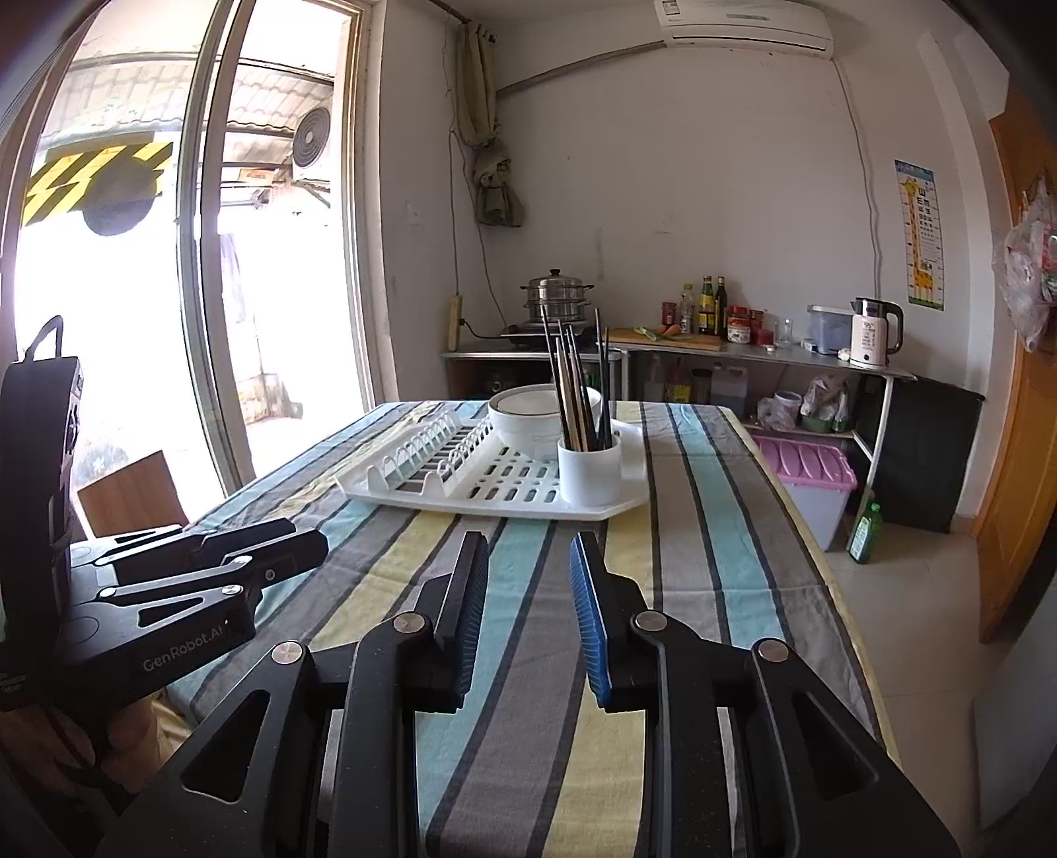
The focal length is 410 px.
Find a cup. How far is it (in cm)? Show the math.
Location: (588, 478)
Opposite edges: (558, 473), (621, 471)
Apparent span = √((621 - 558)² + (473 - 471)²) = 63 px
Physical span ≈ 6.4 cm
Depth = focal length × physical span / apparent span = 410 × 6.4 / 63 = 41.7 cm
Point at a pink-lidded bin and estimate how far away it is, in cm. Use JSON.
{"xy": [816, 474], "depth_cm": 117.5}
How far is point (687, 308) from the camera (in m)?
1.578
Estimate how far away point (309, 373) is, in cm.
274.0
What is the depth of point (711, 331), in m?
1.545
